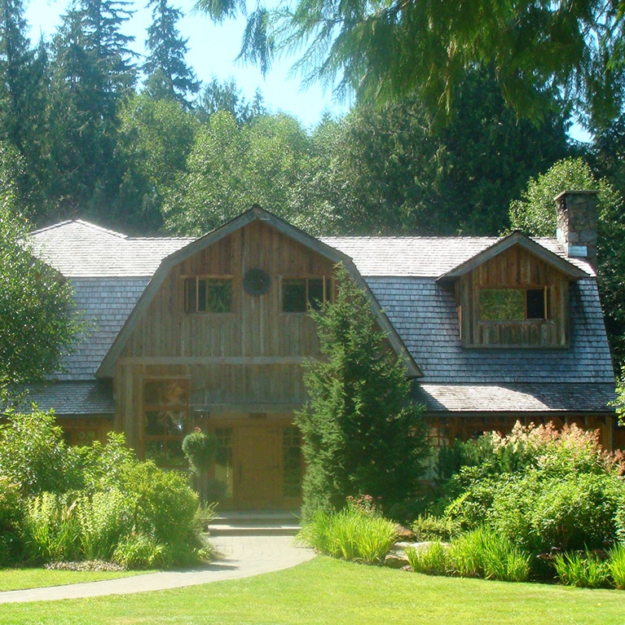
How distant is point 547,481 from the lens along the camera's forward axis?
13.8 metres

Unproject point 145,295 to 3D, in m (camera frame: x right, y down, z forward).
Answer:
(-3.70, -0.38, 20.94)

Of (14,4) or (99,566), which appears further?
(14,4)

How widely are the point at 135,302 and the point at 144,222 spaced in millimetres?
22226

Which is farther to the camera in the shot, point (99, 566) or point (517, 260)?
point (517, 260)

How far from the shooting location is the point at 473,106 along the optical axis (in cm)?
3819

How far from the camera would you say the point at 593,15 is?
7836 mm

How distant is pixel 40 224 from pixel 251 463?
887 inches

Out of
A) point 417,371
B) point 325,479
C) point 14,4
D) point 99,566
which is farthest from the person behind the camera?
point 14,4

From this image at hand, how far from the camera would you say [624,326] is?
30672 millimetres

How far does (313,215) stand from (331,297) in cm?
2040

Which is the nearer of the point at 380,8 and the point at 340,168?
the point at 380,8

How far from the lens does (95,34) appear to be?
5472 centimetres

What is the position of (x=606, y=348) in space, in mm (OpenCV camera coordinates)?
(7192, 877, 23141)

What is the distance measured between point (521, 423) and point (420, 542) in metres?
7.84

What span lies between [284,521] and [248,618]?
36.6 feet

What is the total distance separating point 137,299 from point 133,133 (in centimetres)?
2622

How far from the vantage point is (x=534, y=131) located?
38.2 metres

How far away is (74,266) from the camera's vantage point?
78.8ft

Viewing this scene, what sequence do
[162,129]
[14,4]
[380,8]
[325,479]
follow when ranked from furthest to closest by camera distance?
1. [162,129]
2. [14,4]
3. [325,479]
4. [380,8]

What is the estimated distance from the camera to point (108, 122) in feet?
146

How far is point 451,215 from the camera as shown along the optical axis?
3931 cm

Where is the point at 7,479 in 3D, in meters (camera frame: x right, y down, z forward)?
(-4.71, 2.58, 14.62)
